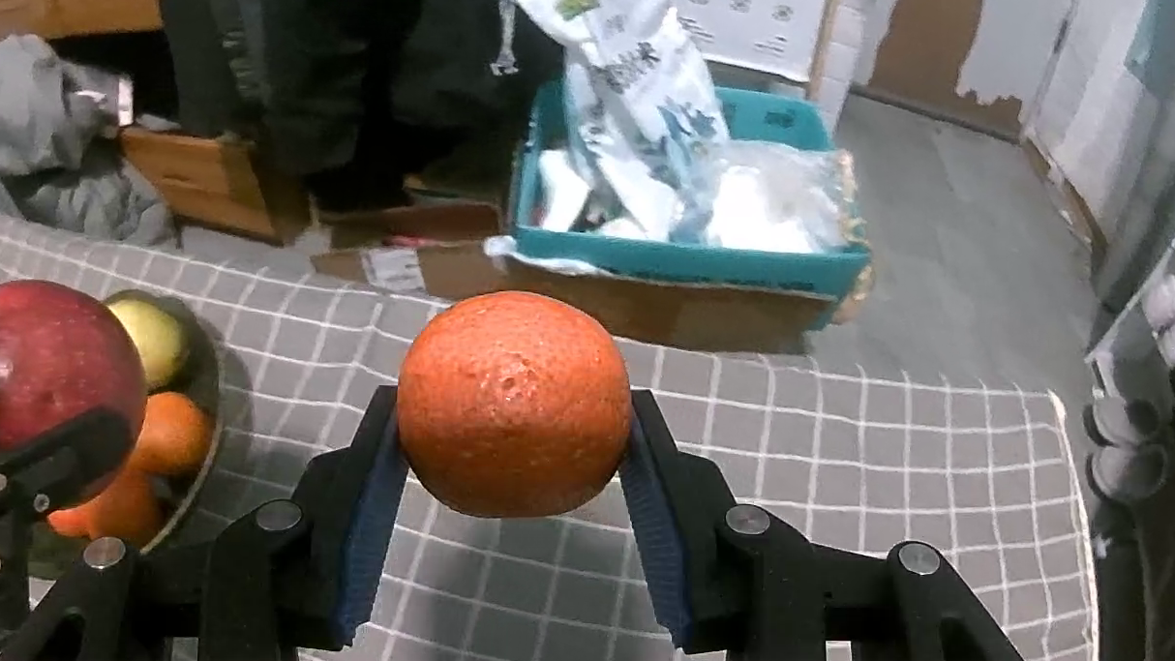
**Question:** Give me the width of the orange at x=513, y=388, please.
[A] 2.4 cm
[B] 4.1 cm
**Answer:** B

**Question:** Between the orange at x=513, y=388 and the teal basket at x=755, y=117, how far is it?
[A] 18.0 cm
[B] 69.6 cm
[C] 9.2 cm
[D] 35.4 cm
**Answer:** B

**Question:** What's nearer the camera in this picture, the orange at x=513, y=388 or the teal basket at x=755, y=117?
[A] the teal basket
[B] the orange
**Answer:** B

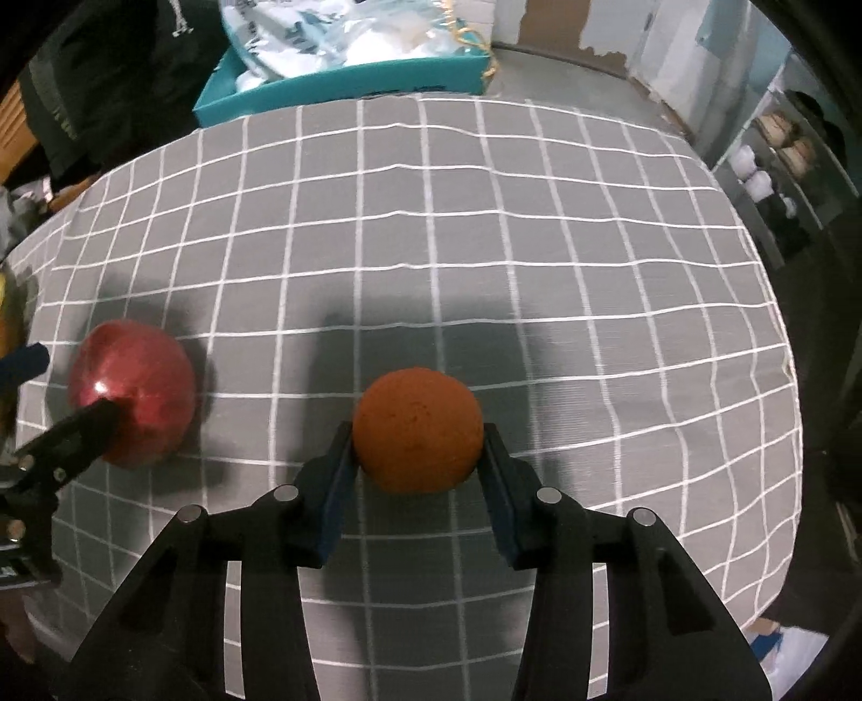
**Question:** Between the orange at x=417, y=422 and the red apple at x=157, y=385, how far is it?
[A] 11.8 cm
[B] 24.7 cm
**Answer:** A

**Question:** What's nearer the camera in this picture, the teal bin at x=220, y=103 or the red apple at x=157, y=385?
[A] the teal bin
[B] the red apple
**Answer:** B

